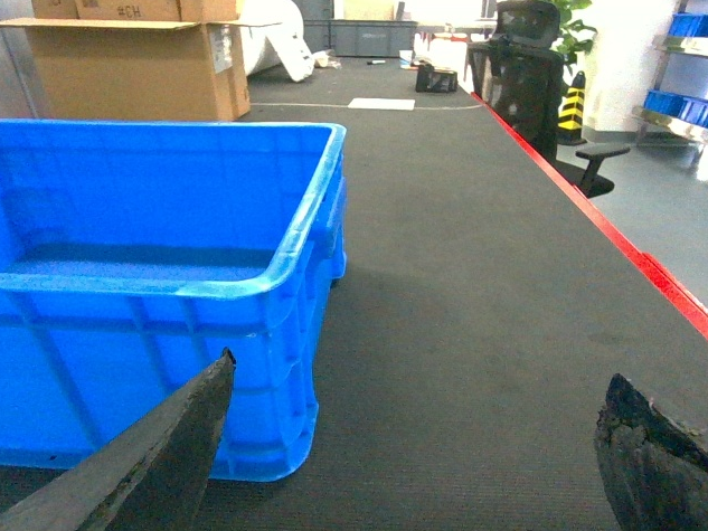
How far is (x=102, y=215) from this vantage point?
0.563 meters

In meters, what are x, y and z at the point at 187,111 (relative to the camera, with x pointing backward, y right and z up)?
(-1.154, -0.423, 0.393)

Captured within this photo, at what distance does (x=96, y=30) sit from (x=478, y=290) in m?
1.107

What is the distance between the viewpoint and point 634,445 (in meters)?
0.085

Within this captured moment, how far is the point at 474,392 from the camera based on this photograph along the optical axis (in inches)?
14.99

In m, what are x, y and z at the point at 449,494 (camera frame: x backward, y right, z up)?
(-0.304, 0.066, -0.159)

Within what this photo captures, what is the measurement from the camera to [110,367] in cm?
25.5

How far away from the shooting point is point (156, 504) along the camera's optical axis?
0.075 meters

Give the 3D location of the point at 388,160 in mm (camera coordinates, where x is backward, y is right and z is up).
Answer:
(-962, 75, 225)

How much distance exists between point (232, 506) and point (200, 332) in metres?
0.141

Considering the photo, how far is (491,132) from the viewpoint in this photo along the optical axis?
1.159 metres

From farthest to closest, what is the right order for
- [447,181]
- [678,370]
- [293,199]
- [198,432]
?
1. [447,181]
2. [293,199]
3. [678,370]
4. [198,432]

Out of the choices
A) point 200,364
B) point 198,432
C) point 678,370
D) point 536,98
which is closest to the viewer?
point 198,432

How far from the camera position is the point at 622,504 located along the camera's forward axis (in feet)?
0.281

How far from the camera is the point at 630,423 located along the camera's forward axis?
87 millimetres

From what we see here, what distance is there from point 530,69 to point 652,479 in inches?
69.41

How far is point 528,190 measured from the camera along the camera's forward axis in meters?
0.818

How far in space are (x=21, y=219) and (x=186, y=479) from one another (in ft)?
2.032

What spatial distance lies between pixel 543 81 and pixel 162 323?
1669 millimetres

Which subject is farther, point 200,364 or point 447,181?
point 447,181

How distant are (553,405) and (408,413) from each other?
12.2 centimetres

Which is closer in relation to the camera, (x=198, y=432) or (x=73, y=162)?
(x=198, y=432)
